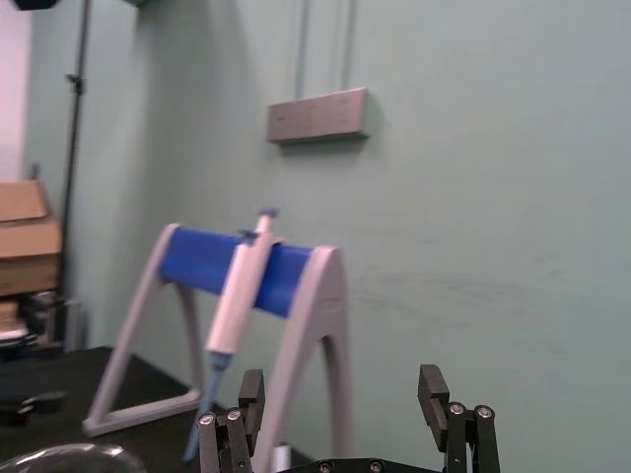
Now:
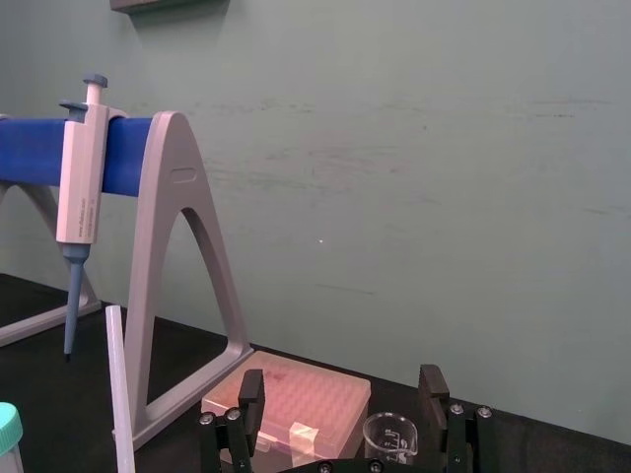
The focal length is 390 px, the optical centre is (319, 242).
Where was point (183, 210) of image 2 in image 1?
[323, 337]
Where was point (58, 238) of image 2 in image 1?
[211, 346]
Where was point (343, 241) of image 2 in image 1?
[457, 377]
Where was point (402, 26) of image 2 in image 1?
[538, 171]
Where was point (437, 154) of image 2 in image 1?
[574, 300]
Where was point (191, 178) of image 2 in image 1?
[335, 309]
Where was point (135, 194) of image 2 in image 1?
[283, 315]
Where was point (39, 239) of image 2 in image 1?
[163, 319]
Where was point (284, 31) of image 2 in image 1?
[416, 167]
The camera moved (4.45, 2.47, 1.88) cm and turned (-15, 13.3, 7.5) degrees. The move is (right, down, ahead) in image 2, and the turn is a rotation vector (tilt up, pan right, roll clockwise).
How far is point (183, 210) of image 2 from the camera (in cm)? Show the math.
In image 1: (323, 337)
Lens distortion: small
Without the rotation = (323, 337) rotated by (15, -13.3, -7.5) degrees = (238, 238)
Shift in x = 238 - 183 = 55 px
Pixels from centre = 238 - 319 = -81 px
Depth = (focal length * move right - pixels from centre * move ahead) / shift = (390 * 4.45 - (-81) * 1.88) / 55 = (1735.5 - (-152.28)) / 55 = 1887.78 / 55 = 34.3 cm
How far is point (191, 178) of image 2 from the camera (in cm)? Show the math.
In image 1: (335, 309)
Lens distortion: small
Without the rotation = (335, 309) rotated by (15, -13.3, -7.5) degrees = (246, 210)
Shift in x = 246 - 191 = 55 px
Pixels from centre = 246 - 319 = -73 px
Depth = (focal length * move right - pixels from centre * move ahead) / shift = (390 * 4.45 - (-73) * 1.88) / 55 = (1735.5 - (-137.24)) / 55 = 1872.74 / 55 = 34.0 cm
